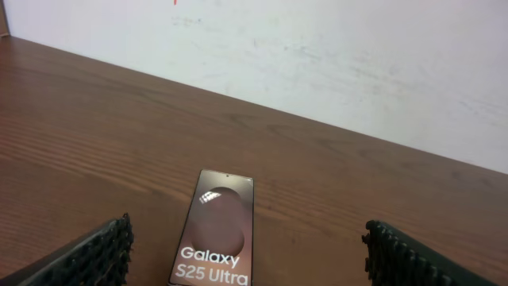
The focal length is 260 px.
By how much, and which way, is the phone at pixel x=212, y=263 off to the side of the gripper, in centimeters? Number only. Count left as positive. 4.1
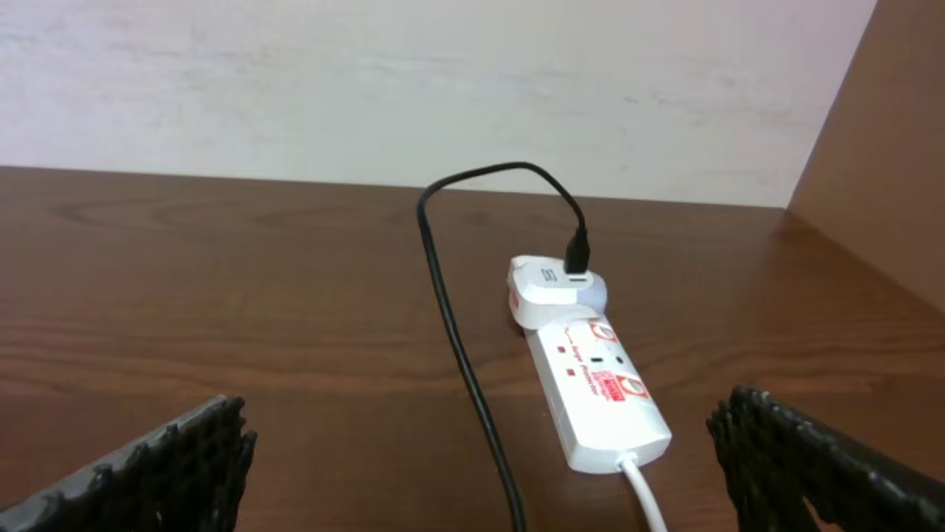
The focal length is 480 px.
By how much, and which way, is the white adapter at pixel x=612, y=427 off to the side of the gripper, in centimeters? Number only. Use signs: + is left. -8.4
